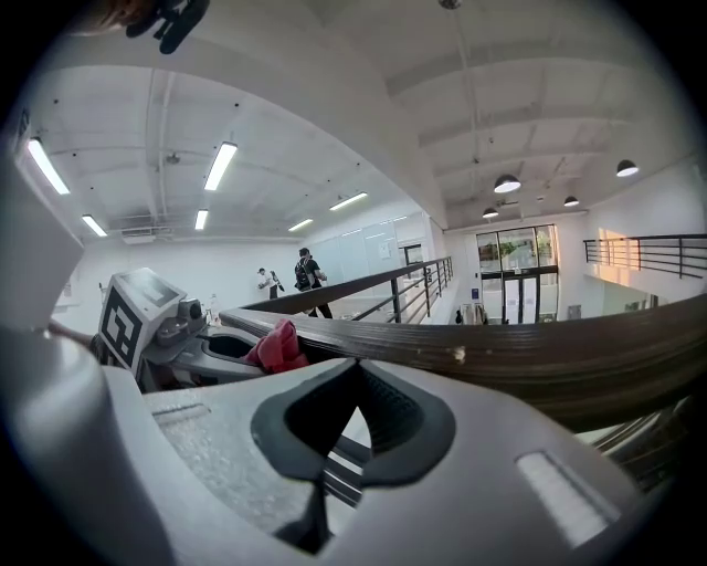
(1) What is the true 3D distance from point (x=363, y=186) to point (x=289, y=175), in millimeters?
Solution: Around 2198 millimeters
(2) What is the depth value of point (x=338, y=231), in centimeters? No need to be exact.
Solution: Around 585 centimeters
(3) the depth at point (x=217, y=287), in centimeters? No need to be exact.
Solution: Around 445 centimeters
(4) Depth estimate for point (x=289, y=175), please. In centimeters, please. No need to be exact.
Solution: Around 345 centimeters
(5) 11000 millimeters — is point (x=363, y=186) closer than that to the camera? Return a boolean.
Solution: True
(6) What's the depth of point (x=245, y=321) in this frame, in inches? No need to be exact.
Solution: Around 12 inches
